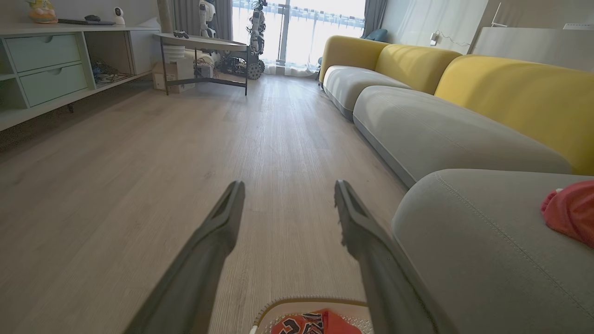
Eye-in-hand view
The spot at pixel (290,55) vs the spot at pixel (379,191), which is nearer the lens? Tell me briefly. -> Pretty sure it's the spot at pixel (379,191).
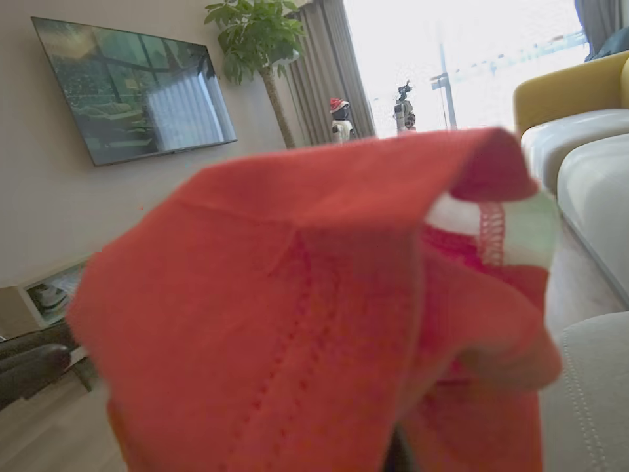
The spot at pixel (59,66) vs the spot at pixel (529,129), which is nearer the lens? Tell me briefly. -> Pretty sure it's the spot at pixel (59,66).
